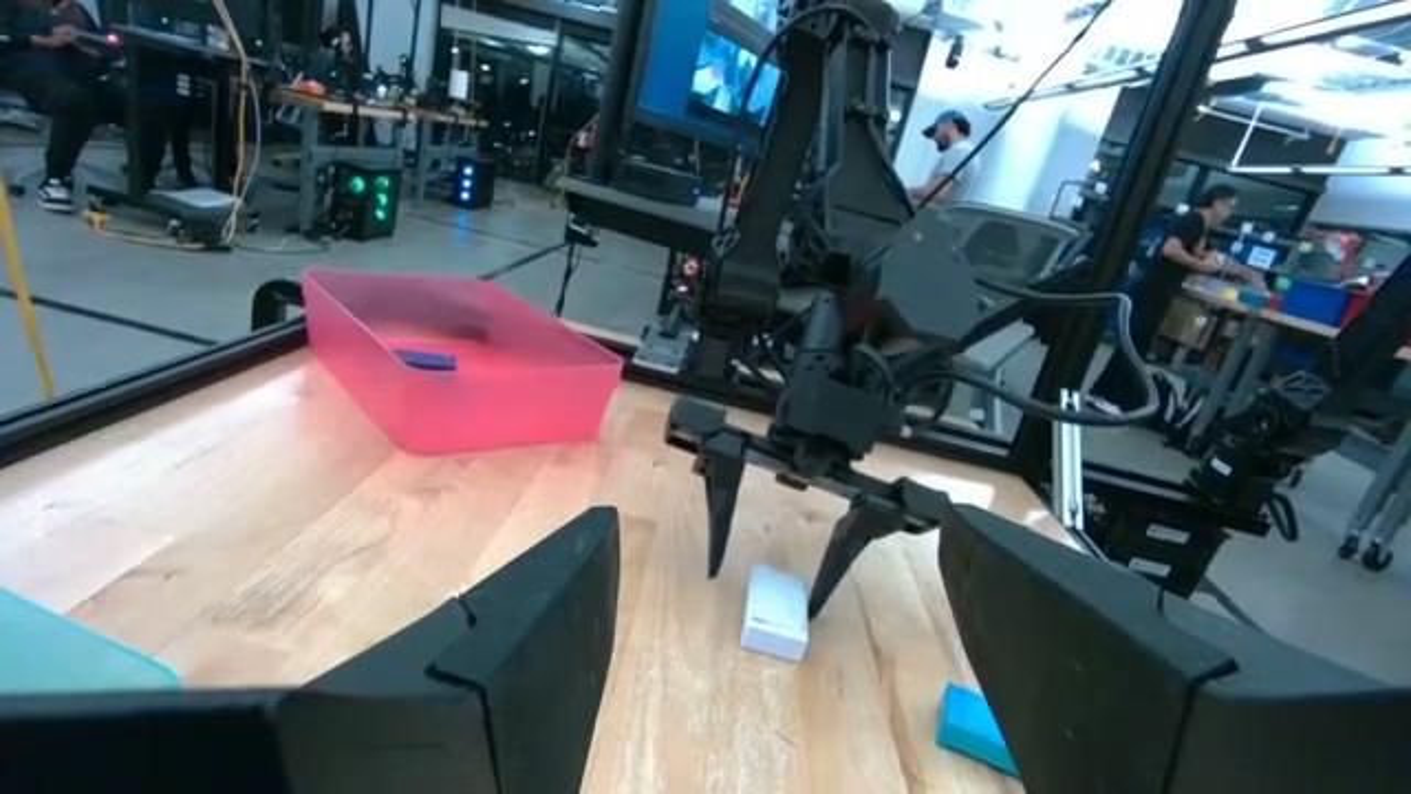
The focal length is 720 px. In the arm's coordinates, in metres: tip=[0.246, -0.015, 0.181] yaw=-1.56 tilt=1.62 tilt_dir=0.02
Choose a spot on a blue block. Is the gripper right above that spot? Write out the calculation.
Blue block: at (966, 735)
Where the gripper would land: below the image
Offset right in the image ≈ 0.162 m
Offset up in the image ≈ 0.189 m
Image right, in the arm's axes = (cos(yaw), sin(yaw)) = (cos(-1.56), sin(-1.56)) = (0.011, -1.000)
Image up, in the arm's axes = (-sin(yaw), cos(yaw)) = (1.000, 0.011)
Move = offset right × image right + offset up × image up = 0.162 × (0.011, -1.000) + 0.189 × (1.000, 0.011) = (0.191, -0.160) m
Goal = tip + move = (0.246, -0.015) + (0.191, -0.160) = (0.437, -0.175) m
Distance to move = √(0.191² + (-0.160)²) = 0.249 m
Lined up (within 0.02 m)? 0.249 ≥ 0.02, so no
